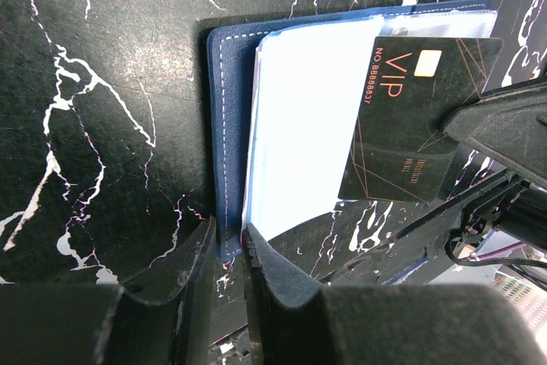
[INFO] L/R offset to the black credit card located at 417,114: Right: 8.7 centimeters
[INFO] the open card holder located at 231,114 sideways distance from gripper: Right: 0.2 centimeters
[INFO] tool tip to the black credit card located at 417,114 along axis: 3.8 centimeters
